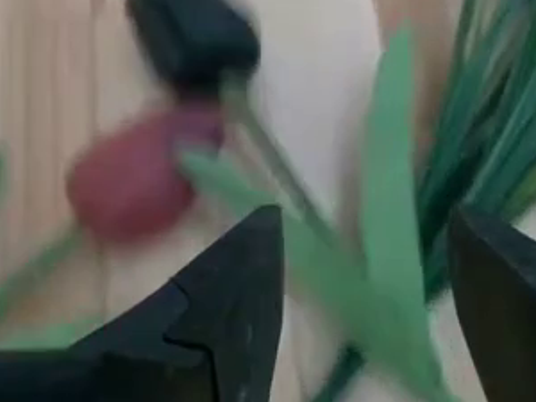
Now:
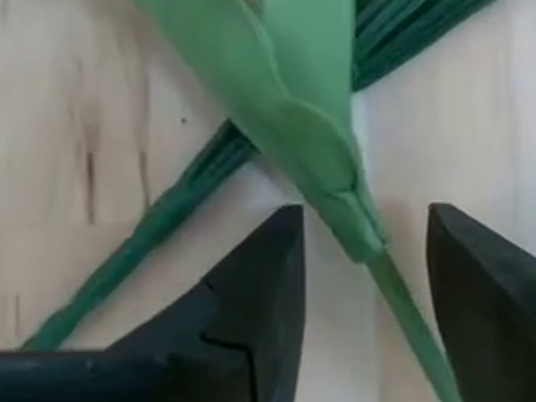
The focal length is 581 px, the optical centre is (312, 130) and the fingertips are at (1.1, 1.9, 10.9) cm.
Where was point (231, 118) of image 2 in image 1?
[349, 342]
